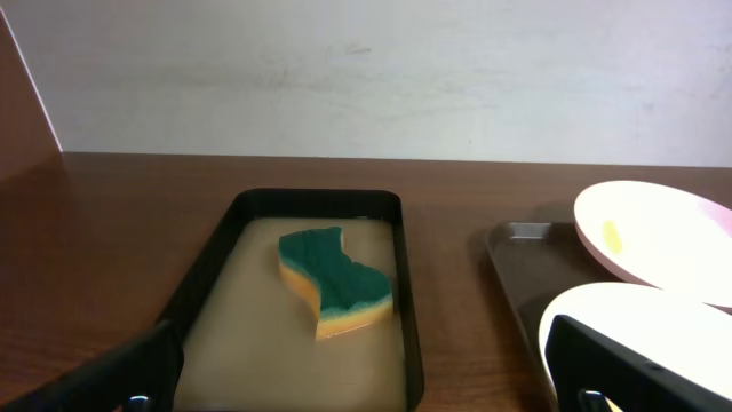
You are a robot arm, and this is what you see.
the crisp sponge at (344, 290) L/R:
left
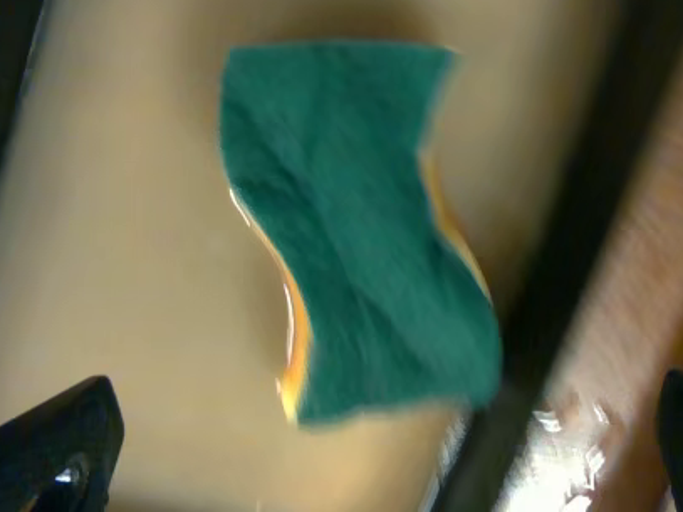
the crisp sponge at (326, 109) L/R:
left
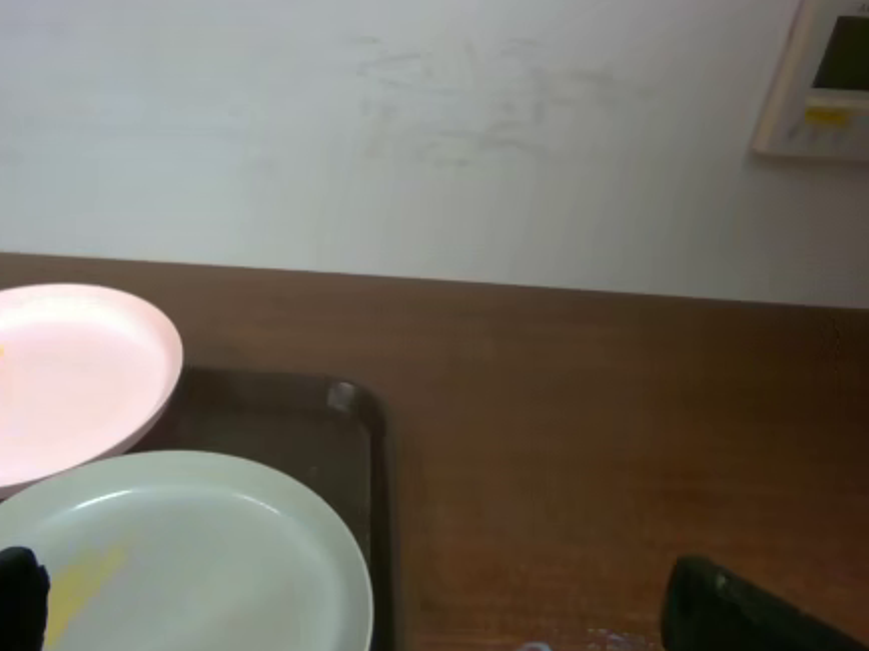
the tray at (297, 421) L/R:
left
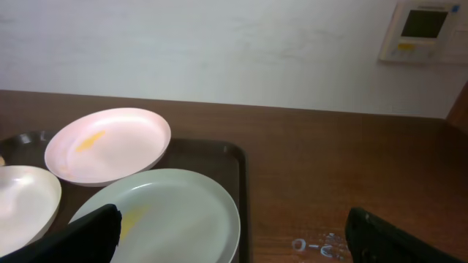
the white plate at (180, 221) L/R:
left
